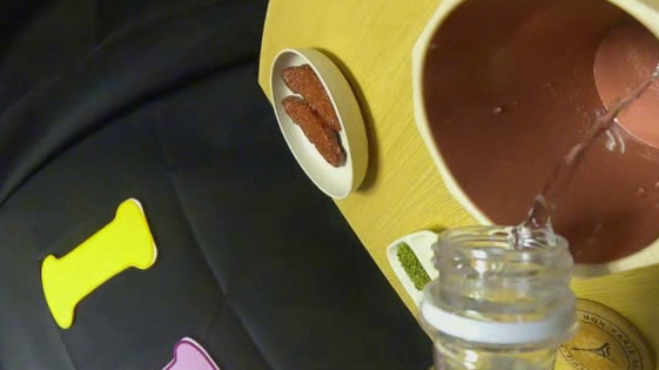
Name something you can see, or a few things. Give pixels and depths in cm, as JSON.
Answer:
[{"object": "small round brown coaster", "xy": [609, 349], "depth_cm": 19.1}]

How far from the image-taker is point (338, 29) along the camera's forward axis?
355mm

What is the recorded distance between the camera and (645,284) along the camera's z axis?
157 millimetres

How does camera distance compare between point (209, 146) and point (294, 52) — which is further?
point (209, 146)

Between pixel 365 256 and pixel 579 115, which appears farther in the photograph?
pixel 365 256

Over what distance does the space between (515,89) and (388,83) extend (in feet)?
0.69

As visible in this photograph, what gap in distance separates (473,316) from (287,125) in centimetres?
50.2

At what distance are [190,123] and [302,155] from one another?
1.541 ft

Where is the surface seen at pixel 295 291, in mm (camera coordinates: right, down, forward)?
(-66, 206, 656)

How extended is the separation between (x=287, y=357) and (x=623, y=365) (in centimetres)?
53.9

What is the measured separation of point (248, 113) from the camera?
880mm

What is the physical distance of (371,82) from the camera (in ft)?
1.14

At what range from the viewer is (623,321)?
6.91 inches

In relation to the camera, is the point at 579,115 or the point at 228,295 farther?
the point at 228,295

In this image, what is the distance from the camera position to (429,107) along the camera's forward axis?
117 mm

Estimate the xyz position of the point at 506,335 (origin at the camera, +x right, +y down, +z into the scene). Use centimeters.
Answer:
(3.4, 3.3, 6.3)

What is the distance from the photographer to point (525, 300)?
6.6cm

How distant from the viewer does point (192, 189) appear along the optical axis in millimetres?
776
